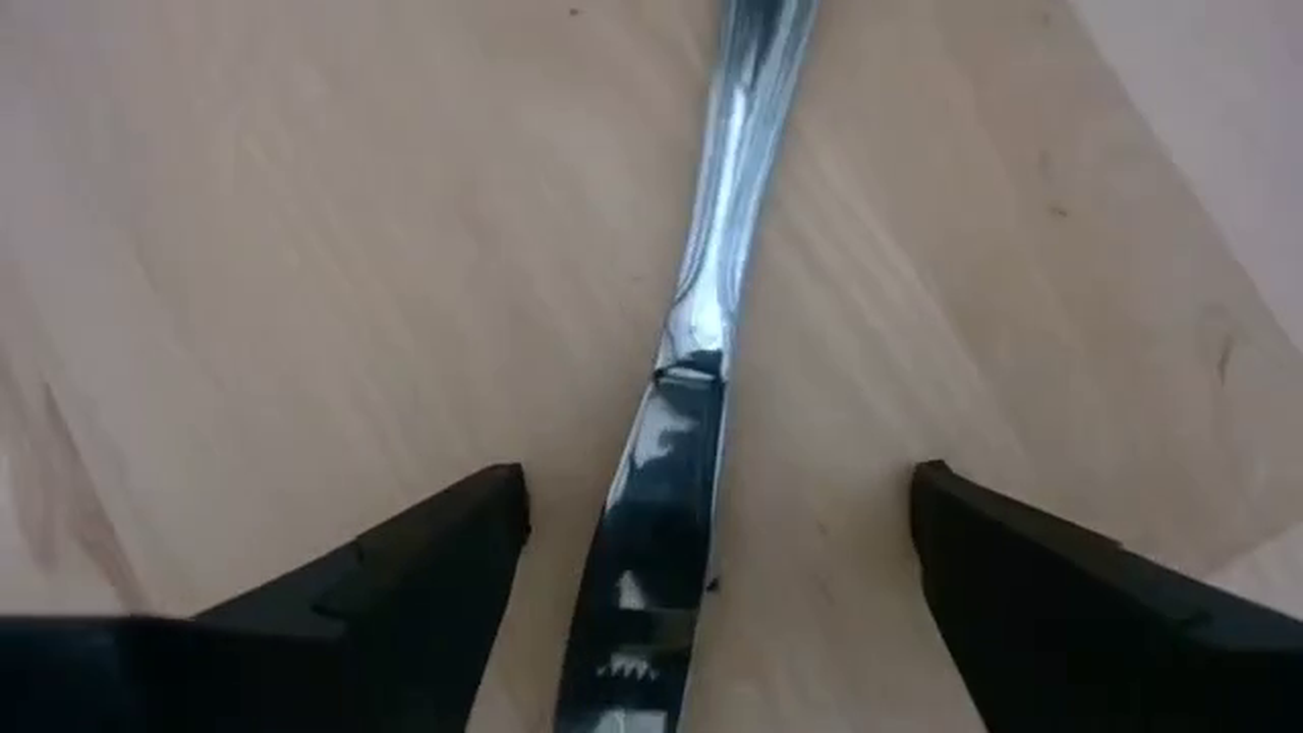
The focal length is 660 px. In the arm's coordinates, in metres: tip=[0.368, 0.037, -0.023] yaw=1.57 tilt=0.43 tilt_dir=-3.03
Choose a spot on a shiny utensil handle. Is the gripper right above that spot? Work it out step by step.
Shiny utensil handle: pixel (707, 294)
Spot straight below the gripper: (719, 481)
Error right in the image ≈ -0.003 m
Error up in the image ≈ 0.029 m
Image right, in the arm's axes = (cos(yaw), sin(yaw)) = (cos(1.57), sin(1.57)) = (0.001, 1.000)
Image up, in the arm's axes = (-sin(yaw), cos(yaw)) = (-1.000, 0.001)
Move = error right × image right + error up × image up = -0.003 × (0.001, 1.000) + 0.029 × (-1.000, 0.001) = (-0.029, -0.003) m
Target = tip + move = (0.368, 0.037) + (-0.029, -0.003) = (0.339, 0.034) m
Length of the move = √((-0.029)² + (-0.003)²) = 0.029 m
Lined up (within 0.02 m)? 0.029 ≥ 0.02, so no
